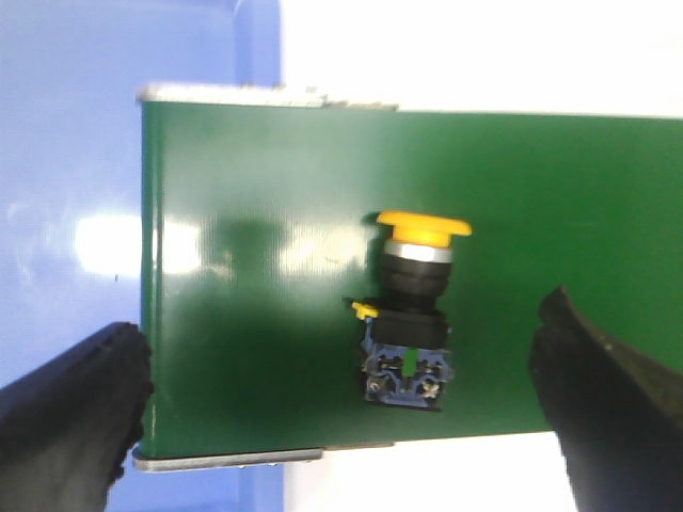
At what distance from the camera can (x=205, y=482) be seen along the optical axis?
28.7cm

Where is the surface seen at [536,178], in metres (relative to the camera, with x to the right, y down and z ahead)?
(0.086, -0.025, 0.233)

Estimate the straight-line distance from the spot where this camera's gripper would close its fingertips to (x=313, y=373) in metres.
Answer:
0.109

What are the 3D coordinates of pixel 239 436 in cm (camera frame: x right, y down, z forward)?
(-4.2, 8.3, 21.8)

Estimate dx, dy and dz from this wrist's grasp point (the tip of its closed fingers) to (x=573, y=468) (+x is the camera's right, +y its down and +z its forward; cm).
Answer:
(4.2, 0.9, -2.0)

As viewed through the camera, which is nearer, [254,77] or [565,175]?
[565,175]

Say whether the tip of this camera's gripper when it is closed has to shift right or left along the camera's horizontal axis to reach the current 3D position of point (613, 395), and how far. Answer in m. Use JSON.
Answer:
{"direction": "right", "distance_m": 0.042}

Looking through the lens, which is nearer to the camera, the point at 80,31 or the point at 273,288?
the point at 273,288

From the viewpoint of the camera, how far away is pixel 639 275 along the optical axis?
242 mm

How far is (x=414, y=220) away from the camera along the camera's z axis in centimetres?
20.1

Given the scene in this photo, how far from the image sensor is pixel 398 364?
202mm

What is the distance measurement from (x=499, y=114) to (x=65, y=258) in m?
0.224

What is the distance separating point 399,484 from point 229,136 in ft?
0.724

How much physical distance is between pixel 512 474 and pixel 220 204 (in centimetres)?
24.0

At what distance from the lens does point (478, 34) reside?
29.4 cm

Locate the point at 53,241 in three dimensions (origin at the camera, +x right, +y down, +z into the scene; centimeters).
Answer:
(-14.7, 0.3, 27.0)

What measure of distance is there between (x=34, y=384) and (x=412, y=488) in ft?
0.883

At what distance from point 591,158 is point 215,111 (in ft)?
0.541

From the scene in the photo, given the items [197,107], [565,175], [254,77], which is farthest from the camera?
[254,77]

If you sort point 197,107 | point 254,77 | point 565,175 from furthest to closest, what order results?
1. point 254,77
2. point 565,175
3. point 197,107

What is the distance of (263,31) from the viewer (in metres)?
0.256

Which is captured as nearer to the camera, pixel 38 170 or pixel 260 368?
pixel 260 368

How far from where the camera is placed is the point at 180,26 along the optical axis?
27.0cm

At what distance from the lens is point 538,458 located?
320 millimetres

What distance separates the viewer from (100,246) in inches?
10.74

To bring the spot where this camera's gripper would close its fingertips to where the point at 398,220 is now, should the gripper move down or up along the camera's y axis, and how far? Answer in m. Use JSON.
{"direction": "up", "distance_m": 0.039}

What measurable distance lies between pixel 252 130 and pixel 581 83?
19.7 centimetres
